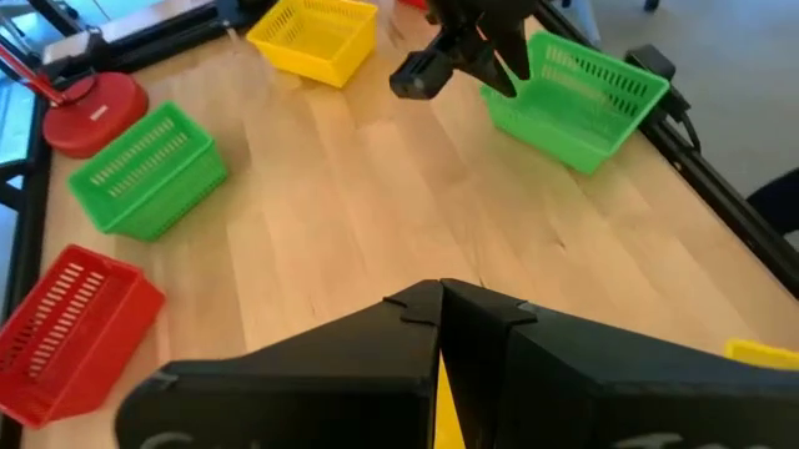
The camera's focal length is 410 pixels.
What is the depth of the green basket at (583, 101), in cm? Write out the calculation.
Physical size ≈ 12.1 cm
Opposite edges: (542, 149), (594, 51)
Size in the image = √((594 − 542)² + (149 − 51)²) = 111 px
Distance = focal length × physical size / size in the image = 410 × 12.1 / 111 = 44.7 cm
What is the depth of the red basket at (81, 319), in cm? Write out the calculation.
Physical size ≈ 12.2 cm
Opposite edges: (18, 308), (120, 371)
Size in the image = √((120 − 18)² + (371 − 308)²) = 120 px
Distance = focal length × physical size / size in the image = 410 × 12.2 / 120 = 41.7 cm
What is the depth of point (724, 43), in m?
1.441
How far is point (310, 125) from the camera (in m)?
0.538
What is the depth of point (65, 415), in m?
0.370
